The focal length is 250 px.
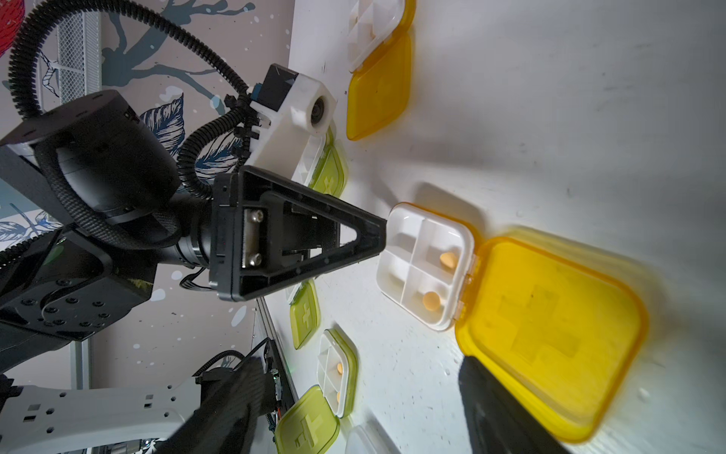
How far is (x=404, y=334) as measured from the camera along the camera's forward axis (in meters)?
0.214

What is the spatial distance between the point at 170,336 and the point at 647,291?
0.870m

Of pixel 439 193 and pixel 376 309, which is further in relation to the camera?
pixel 376 309

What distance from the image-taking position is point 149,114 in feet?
1.733

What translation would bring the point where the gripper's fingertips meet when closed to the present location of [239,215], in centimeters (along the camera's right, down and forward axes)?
(-6.1, -5.5, 3.3)

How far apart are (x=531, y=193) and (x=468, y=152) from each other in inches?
1.89

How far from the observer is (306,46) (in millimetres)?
463

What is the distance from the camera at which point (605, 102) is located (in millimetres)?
110

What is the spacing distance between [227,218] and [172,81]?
586 mm

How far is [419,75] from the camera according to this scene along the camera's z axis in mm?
209

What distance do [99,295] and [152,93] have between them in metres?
0.513

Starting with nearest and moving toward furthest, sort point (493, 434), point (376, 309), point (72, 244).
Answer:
point (493, 434) < point (72, 244) < point (376, 309)

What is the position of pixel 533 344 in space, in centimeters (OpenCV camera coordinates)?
(8.9, 5.7, 13.0)

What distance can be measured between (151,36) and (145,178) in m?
0.535

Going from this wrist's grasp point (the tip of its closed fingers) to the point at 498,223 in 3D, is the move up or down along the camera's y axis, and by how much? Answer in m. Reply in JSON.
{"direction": "up", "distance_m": 0.051}

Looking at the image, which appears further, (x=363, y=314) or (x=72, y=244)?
(x=363, y=314)

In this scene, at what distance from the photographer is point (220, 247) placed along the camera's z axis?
0.135 metres

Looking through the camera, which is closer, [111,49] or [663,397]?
[663,397]

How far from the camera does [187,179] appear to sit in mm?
163

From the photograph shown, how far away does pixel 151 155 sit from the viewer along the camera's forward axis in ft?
0.546

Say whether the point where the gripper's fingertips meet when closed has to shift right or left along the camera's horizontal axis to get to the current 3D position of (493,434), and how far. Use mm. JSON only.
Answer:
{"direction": "right", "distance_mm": 39}

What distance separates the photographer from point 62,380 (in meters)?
0.566

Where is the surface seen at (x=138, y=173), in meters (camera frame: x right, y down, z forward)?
(-0.140, -0.030, 0.160)

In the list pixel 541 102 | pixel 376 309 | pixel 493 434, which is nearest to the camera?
pixel 493 434

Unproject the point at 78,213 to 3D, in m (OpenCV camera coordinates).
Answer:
(-0.173, -0.006, 0.155)

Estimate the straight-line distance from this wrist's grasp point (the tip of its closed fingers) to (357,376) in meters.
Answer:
0.206

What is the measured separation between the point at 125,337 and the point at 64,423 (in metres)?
0.398
